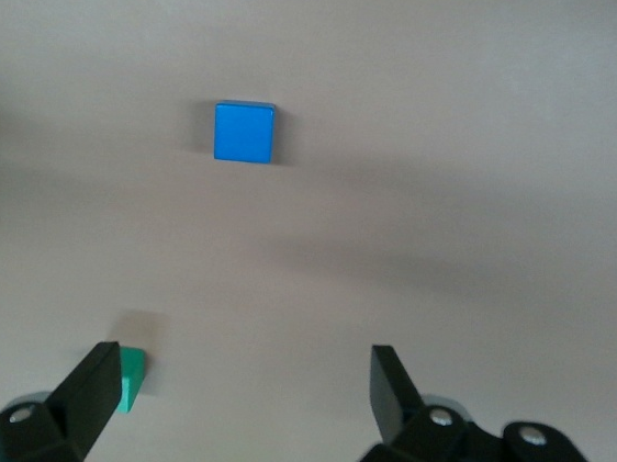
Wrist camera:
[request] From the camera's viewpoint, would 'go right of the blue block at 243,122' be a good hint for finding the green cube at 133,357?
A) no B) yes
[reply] A
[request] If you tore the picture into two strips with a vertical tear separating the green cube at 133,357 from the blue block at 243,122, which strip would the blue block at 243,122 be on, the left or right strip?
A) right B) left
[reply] A
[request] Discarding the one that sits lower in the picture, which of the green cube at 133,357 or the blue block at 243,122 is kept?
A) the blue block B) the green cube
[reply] A
